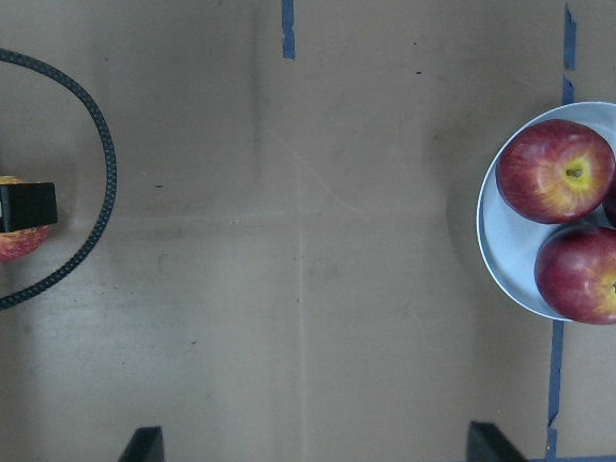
Question: How far is the dark red apple located at column 576, row 259 from the end of the gripper fingers? In centimeters, please.
Answer: That's about 31.6 cm.

